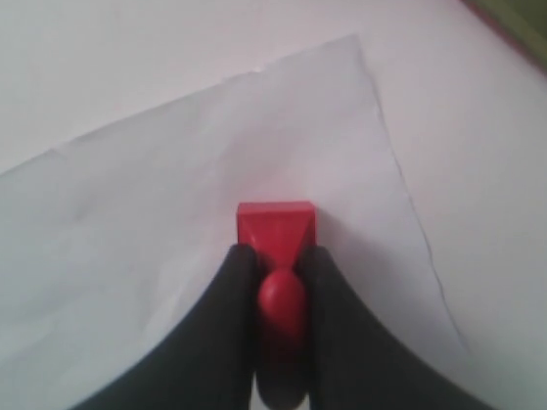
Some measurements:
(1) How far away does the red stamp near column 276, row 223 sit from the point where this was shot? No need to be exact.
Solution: 12 centimeters.
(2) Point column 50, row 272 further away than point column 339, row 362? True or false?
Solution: True.
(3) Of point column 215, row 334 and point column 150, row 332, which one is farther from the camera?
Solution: Point column 150, row 332.
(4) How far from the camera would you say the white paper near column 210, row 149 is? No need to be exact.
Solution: 14 centimeters.
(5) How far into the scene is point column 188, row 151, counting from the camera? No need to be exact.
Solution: 14 centimeters.
